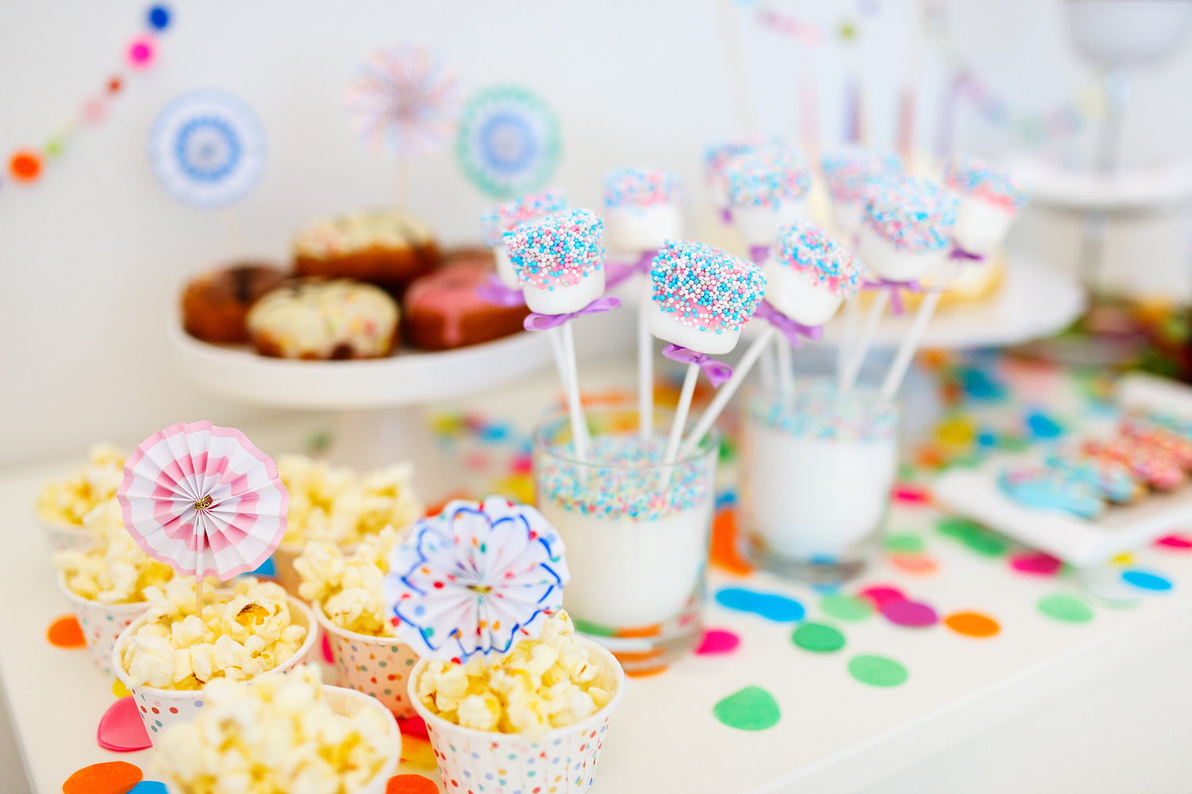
1. The paper pinwheel topper at pixel (204,500): how wide? Give it in cm. Answer in a sentence.
The paper pinwheel topper at pixel (204,500) is approximately 5.8 centimeters in width.
2. What would you say the width of the glass of milk at pixel (629,532) is? Give it in cm. Answer in a sentence.
Measured across, the glass of milk at pixel (629,532) comes to 5.6 centimeters.
3. What's the camera depth reading for the polka dot paper cup at pixel (192,701)? Give it in cm. Answer in a sentence.
The distance from the camera to the polka dot paper cup at pixel (192,701) is 43.4 centimeters.
4. What is the length of the polka dot paper cup at pixel (192,701) at its widest or tallest, whichever is longer? Give it in cm. Answer in a sentence.
The object referred to as the polka dot paper cup at pixel (192,701) is roughly 6.3 centimeters long.
